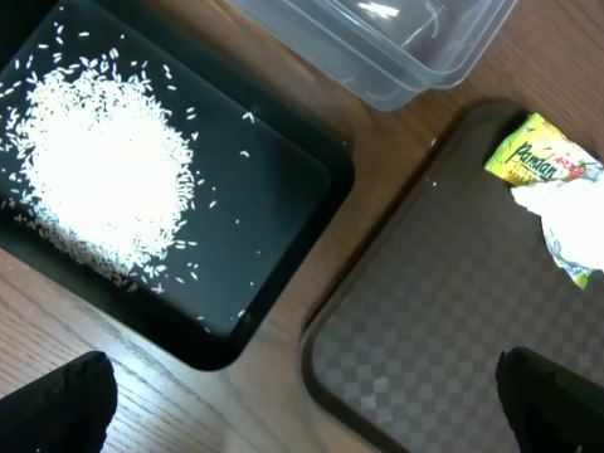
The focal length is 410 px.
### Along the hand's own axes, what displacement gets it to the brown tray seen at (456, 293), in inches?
Shift 5.0 inches right, 5.0 inches down and 8.3 inches forward.

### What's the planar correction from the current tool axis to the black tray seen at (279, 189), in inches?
Shift 0.7 inches left and 1.7 inches down.

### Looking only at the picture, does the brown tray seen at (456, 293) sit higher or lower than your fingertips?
In the picture, the brown tray seen at (456, 293) appears higher than the fingertips.

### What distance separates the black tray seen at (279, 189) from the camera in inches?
About 12.8 inches.

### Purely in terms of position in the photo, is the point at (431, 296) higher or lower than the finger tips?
In the photo, the point at (431, 296) appears higher than the finger tips.

